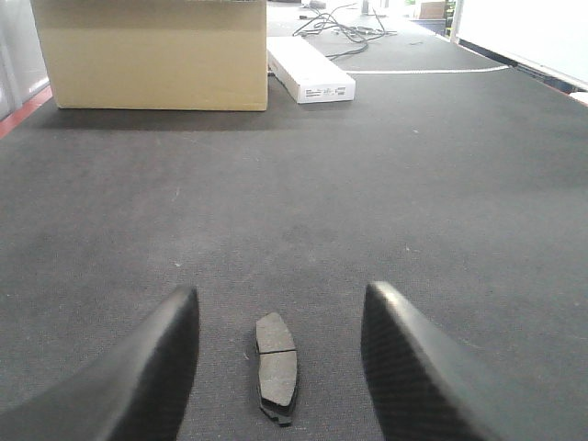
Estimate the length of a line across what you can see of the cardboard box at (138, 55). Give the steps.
Physical span ≈ 44.7 cm
Endpoints: (43, 55), (265, 55)
Span in pixels = 265 - 43 = 222 px
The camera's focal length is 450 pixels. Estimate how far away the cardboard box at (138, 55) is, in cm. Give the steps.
Depth = focal length × physical span / span in pixels = 450 × 44.7 / 222 = 90.6 cm
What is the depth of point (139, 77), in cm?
95.6
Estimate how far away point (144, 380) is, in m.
0.073
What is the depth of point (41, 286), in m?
0.491
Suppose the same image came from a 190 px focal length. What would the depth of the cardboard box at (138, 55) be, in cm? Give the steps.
Depth = focal length × physical span / span in pixels = 190 × 44.7 / 222 = 38.3 cm
